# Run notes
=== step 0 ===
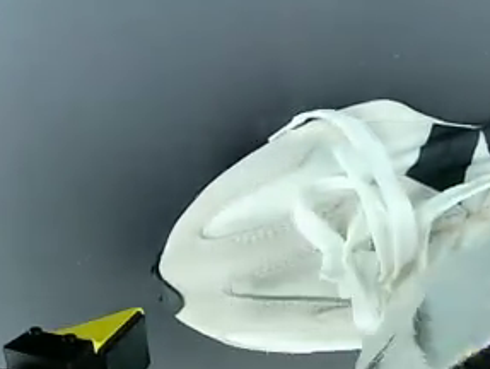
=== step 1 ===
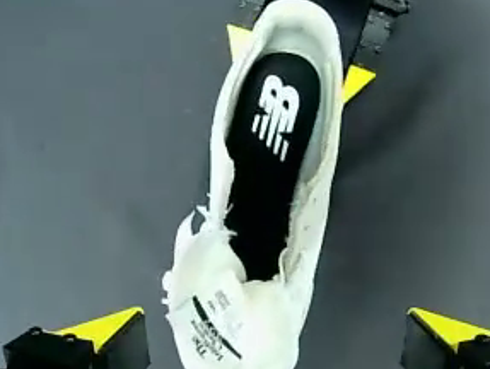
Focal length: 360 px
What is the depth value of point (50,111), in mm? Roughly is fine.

308mm

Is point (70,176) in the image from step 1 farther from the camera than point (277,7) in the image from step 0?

Yes

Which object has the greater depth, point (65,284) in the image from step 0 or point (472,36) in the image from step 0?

Point (65,284) in the image from step 0

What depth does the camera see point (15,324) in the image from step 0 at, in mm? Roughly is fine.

225mm

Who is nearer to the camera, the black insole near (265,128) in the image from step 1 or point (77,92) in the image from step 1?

The black insole near (265,128) in the image from step 1

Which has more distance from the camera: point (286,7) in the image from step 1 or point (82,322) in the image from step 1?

Point (82,322) in the image from step 1

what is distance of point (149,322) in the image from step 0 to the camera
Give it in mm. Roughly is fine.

212mm

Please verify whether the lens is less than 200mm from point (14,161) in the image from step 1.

No

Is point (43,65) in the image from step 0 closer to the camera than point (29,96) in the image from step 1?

Yes

